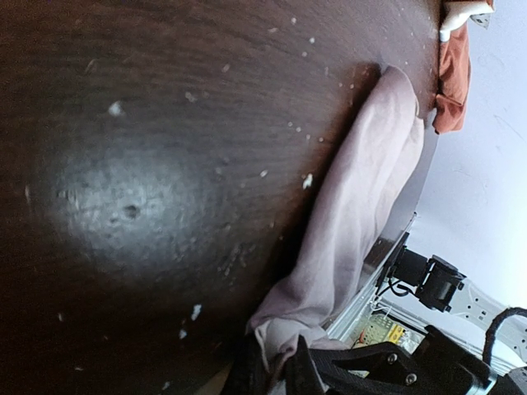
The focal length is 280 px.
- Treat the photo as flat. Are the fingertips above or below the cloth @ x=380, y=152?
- below
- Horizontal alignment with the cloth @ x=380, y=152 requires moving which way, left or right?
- right
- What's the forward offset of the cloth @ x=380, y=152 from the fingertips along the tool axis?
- 2 in
